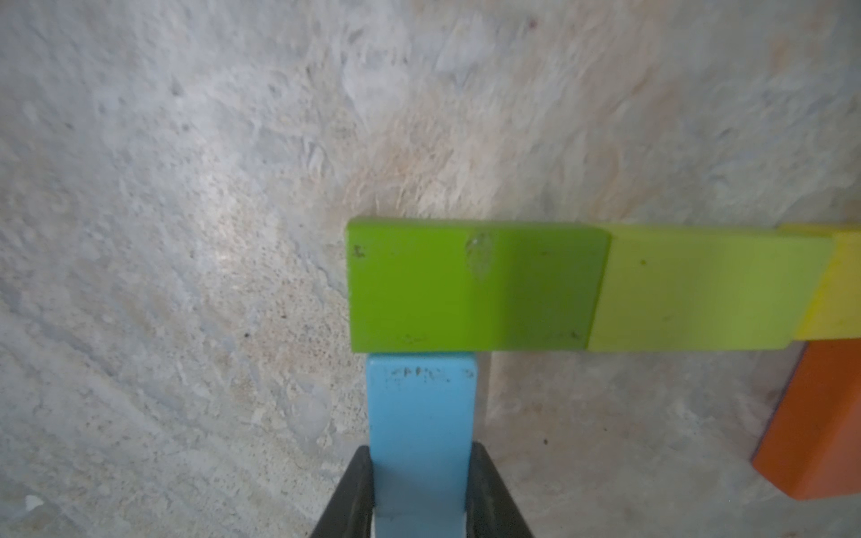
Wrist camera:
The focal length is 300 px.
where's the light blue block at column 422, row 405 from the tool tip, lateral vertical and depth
right: 0.1 cm / up: 2.7 cm / back: 0.5 cm
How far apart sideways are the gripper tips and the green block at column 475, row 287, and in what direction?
right: 1.3 cm
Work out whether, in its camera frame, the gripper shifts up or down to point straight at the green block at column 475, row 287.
up
